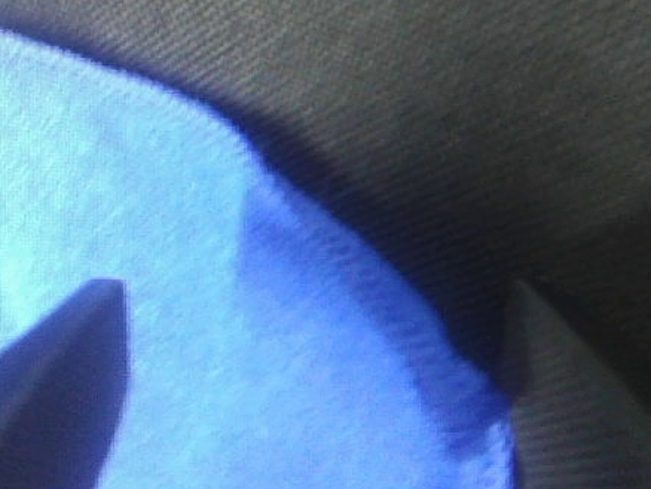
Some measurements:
The towel @ 140,240 — how far ahead of the fingertips along the approach axis, in inches?
=> 1.0
Tell me the sideways distance I'd have to cover to line up with the towel @ 140,240. Give it in inches. Positive means right.
=> -1.3
How much up or down, in gripper terms, separates the jaws' aim from the towel @ 140,240, in inches? Count up as positive.
=> 0.1
